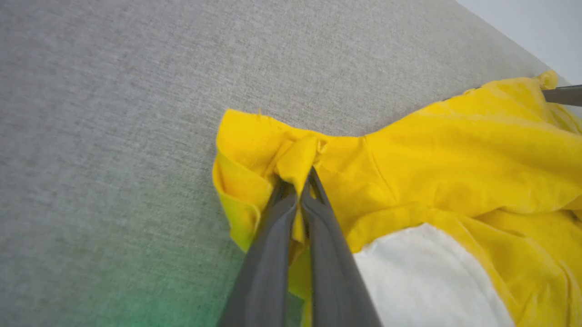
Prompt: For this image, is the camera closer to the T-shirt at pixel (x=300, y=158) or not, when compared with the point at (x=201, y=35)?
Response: Yes.

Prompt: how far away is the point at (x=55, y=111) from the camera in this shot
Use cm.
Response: Approximately 8.1 cm.

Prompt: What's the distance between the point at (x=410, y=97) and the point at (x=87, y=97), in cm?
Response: Approximately 16.3 cm.

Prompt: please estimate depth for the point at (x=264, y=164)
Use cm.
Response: Approximately 9.7 cm.

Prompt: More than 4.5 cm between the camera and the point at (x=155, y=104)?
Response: Yes.

